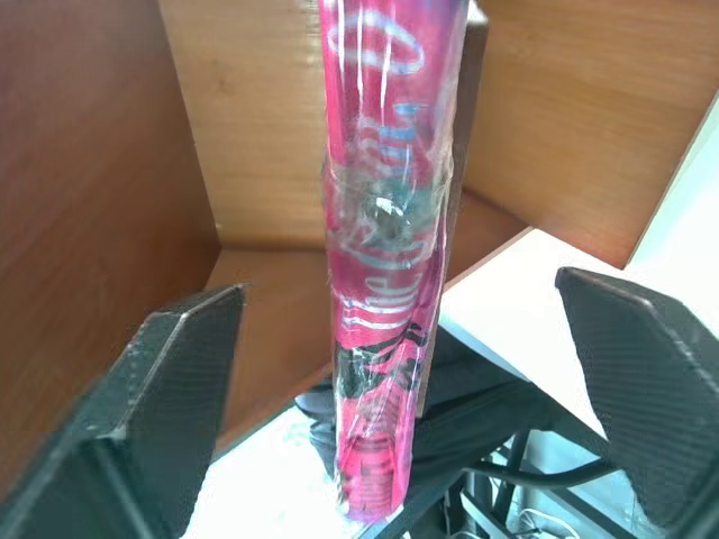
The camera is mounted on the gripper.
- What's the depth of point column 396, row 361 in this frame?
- approximately 11.8 centimetres
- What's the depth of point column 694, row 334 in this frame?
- approximately 6.8 centimetres
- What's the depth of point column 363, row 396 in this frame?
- approximately 12.4 centimetres
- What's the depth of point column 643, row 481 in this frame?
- approximately 7.3 centimetres
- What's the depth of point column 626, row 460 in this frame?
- approximately 7.8 centimetres
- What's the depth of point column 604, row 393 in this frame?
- approximately 8.5 centimetres
